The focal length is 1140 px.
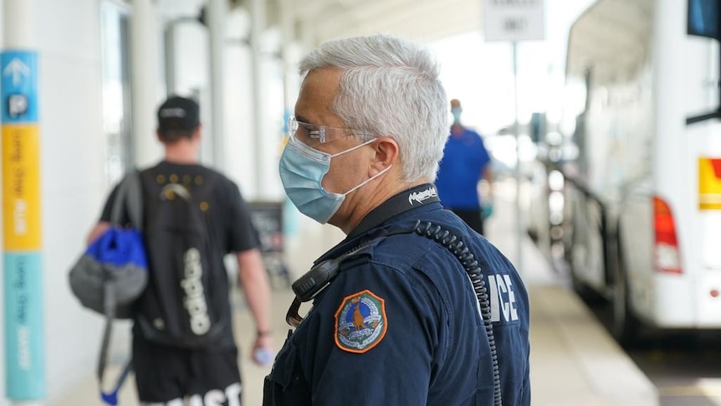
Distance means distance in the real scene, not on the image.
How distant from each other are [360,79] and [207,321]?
2657mm

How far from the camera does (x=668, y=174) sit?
27.8 feet

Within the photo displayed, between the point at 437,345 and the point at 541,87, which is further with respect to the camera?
the point at 541,87

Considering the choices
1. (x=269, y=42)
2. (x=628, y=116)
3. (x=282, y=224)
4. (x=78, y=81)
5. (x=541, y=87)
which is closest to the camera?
(x=78, y=81)

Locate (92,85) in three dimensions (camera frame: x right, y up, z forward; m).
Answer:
(-2.06, 0.90, 8.78)

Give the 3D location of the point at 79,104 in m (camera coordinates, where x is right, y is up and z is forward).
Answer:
(-2.07, 0.73, 8.43)

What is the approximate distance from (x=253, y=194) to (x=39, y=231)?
13.3 meters

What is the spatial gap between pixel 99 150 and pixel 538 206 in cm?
1173

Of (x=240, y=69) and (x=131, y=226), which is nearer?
(x=131, y=226)

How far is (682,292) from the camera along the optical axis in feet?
27.4

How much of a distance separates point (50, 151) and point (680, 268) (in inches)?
179

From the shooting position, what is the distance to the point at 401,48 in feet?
7.66

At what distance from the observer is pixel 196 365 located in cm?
473

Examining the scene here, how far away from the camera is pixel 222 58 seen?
12.9m

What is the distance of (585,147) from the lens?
12820mm

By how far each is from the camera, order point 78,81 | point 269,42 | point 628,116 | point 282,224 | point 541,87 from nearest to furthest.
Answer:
1. point 78,81
2. point 628,116
3. point 282,224
4. point 541,87
5. point 269,42

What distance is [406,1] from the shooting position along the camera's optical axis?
30.6m

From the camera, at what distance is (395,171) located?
91.2 inches

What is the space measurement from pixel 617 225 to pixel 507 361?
8123mm

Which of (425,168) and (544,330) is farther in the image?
(544,330)

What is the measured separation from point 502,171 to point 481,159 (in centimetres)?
3915

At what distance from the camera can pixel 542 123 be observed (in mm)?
17344

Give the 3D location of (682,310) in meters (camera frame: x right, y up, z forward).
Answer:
(2.36, -0.78, 8.37)
